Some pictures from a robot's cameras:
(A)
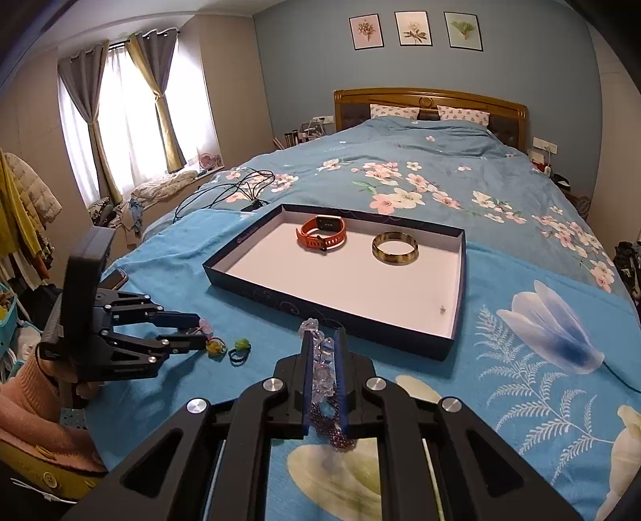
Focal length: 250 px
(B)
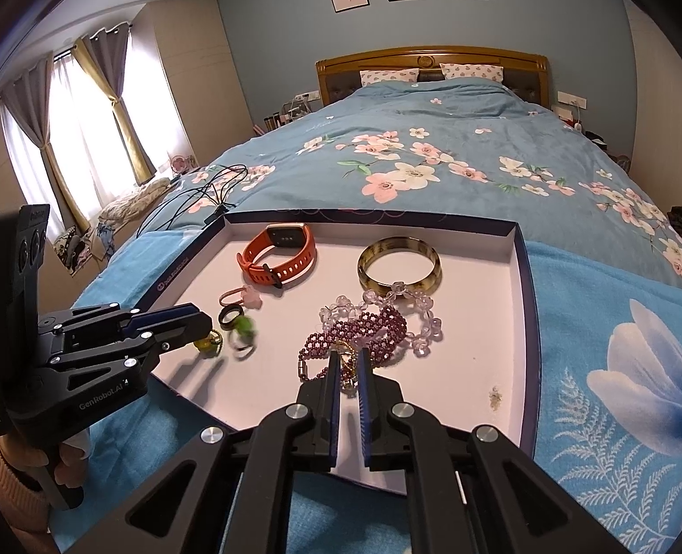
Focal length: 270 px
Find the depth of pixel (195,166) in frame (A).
2.237 meters.
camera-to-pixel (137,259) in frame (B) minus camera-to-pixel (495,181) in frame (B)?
-0.107 meters.
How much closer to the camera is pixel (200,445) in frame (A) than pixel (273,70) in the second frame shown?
1.922 meters.
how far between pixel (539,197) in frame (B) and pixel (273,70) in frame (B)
2.604 meters.
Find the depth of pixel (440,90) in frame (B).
1.305 meters.
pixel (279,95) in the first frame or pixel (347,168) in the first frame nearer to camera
Pixel (347,168) in the first frame.
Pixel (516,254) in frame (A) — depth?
0.395 meters.
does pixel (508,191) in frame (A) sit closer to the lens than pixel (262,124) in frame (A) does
Yes.
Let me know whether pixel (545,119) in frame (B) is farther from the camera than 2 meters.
No.
